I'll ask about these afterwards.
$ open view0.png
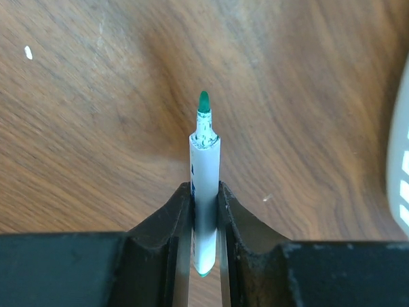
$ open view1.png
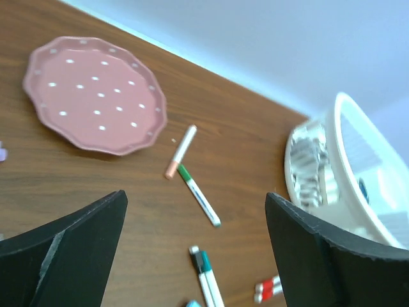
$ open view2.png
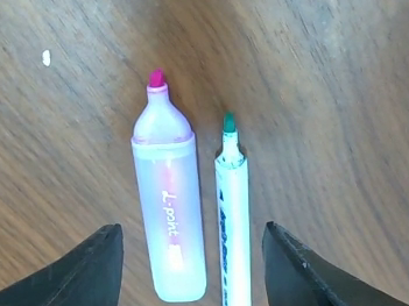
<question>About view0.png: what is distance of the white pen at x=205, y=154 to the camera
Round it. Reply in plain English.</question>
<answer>That's 4 in.</answer>
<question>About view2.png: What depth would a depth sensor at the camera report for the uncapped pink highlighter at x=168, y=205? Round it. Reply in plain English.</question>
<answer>7 in.</answer>
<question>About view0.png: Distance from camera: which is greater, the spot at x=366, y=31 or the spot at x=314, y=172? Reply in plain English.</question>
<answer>The spot at x=314, y=172 is deeper.</answer>
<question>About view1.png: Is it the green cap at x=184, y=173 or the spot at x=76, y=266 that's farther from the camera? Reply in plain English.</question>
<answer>The green cap at x=184, y=173, by depth.</answer>
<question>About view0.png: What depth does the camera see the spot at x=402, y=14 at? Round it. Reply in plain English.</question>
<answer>Close to 5 in.</answer>
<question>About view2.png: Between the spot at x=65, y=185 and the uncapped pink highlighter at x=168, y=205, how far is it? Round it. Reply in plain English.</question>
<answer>Around 2 in, point to point.</answer>
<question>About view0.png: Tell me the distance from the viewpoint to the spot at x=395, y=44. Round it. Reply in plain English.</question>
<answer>The depth is 6 in.</answer>
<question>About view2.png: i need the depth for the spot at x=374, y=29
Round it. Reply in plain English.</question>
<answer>6 in, roughly.</answer>
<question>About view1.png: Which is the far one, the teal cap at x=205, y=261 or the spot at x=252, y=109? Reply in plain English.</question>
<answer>The spot at x=252, y=109, it's more distant.</answer>
